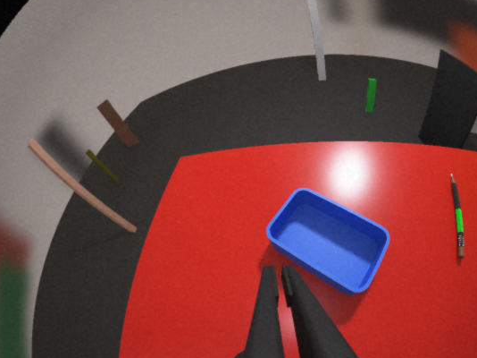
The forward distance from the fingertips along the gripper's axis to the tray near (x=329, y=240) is 3.5 in.
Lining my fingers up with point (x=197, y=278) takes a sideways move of 3.3 in to the left.
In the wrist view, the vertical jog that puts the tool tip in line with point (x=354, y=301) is 2.8 in down.
